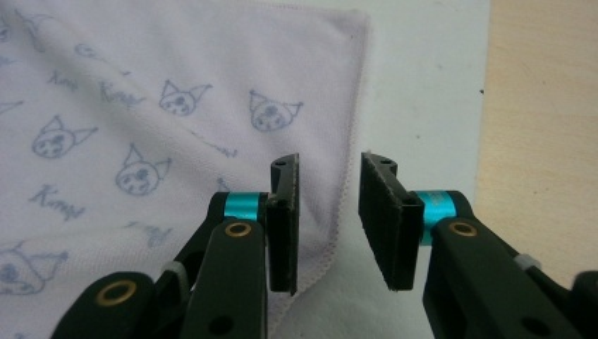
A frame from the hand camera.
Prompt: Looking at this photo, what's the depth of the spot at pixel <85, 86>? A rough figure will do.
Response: 17 cm

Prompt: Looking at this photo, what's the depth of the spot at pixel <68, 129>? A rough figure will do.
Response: 15 cm

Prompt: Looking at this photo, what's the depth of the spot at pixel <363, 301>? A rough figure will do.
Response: 11 cm

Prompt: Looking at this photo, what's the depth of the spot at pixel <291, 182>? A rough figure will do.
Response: 8 cm

